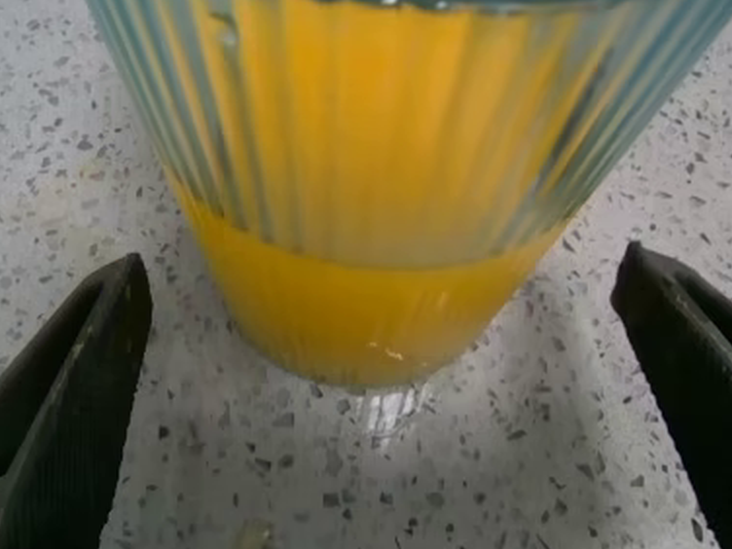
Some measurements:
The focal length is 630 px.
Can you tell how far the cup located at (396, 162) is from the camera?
64mm
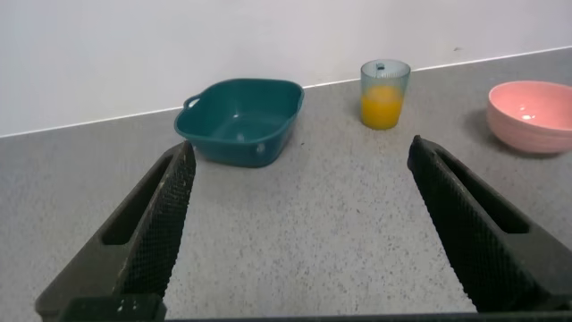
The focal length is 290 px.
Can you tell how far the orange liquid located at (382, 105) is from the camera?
516mm
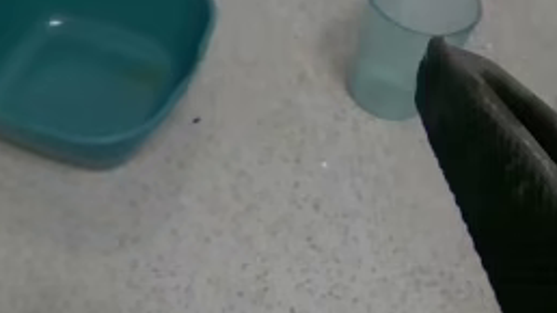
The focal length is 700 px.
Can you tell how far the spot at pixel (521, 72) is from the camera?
702mm
